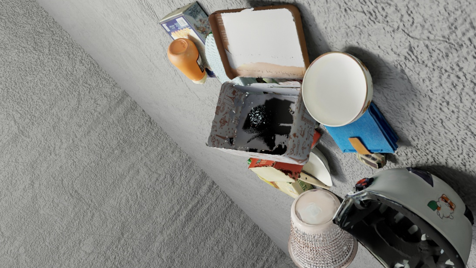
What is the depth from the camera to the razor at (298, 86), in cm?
85.0
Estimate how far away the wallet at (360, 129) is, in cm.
73.4
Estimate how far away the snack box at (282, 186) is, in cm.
135.6
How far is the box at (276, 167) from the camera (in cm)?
107.2
